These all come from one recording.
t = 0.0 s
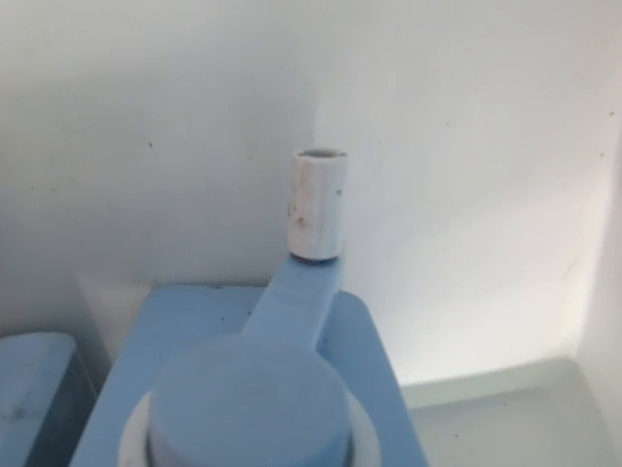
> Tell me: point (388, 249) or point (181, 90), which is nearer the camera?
point (181, 90)
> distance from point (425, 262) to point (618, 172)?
roughly 2.0in
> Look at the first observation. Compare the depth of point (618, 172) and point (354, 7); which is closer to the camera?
point (354, 7)
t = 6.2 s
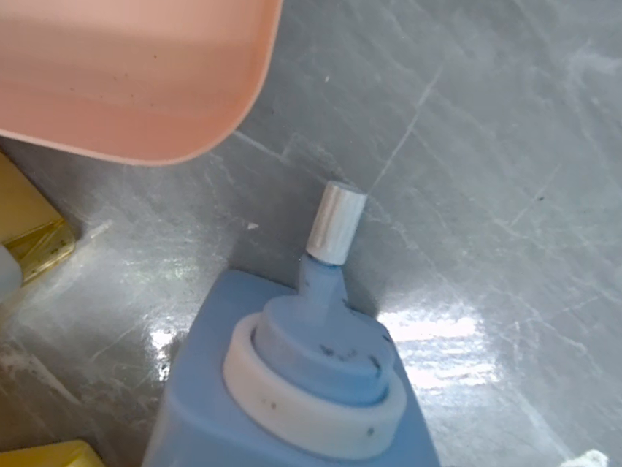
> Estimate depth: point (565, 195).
roughly 6.0in
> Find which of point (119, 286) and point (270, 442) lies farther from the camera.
point (119, 286)
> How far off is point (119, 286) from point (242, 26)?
roughly 3.4in
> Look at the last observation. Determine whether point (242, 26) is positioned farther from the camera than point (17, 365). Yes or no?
no
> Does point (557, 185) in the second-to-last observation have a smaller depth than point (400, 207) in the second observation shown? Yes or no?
yes
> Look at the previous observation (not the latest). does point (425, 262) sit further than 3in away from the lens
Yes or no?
yes
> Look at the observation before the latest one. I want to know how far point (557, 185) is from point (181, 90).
roughly 3.7in
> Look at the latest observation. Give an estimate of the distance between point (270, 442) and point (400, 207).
roughly 3.4in
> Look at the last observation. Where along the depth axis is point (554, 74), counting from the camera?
roughly 5.7in
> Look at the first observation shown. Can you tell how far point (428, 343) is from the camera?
roughly 5.8in
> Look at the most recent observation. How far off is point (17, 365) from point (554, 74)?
roughly 7.6in
